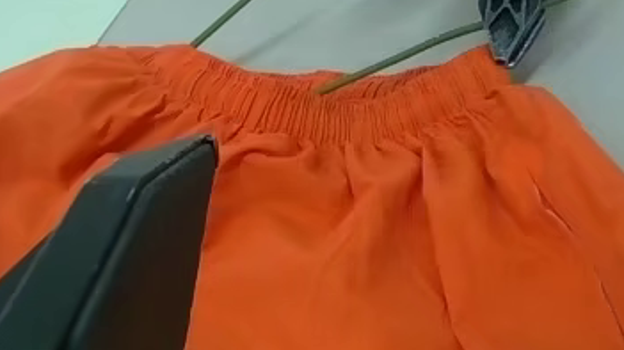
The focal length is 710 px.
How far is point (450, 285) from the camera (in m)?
0.280
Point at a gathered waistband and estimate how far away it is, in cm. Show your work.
Position in the image: (379, 105)
Opposite edges: (173, 94), (488, 94)
Apparent size = 488 - 173 = 315 px
Actual size ≈ 16.3 cm
Distance = focal length × actual size / apparent size = 710 × 16.3 / 315 = 36.7 cm
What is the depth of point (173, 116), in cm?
36.4
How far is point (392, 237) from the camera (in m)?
0.301
